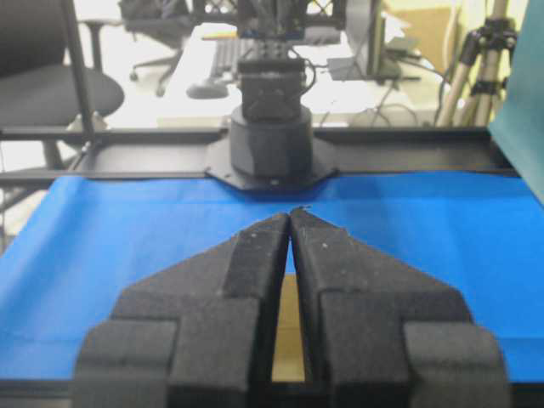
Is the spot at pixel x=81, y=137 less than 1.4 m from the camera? Yep
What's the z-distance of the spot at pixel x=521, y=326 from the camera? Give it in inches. 18.6 in
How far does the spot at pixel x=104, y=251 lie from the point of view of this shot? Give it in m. 0.597 m
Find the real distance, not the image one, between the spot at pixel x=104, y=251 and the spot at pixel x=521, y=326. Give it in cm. 41.7 cm
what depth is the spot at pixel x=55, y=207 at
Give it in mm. 668 mm
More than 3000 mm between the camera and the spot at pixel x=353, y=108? Nope
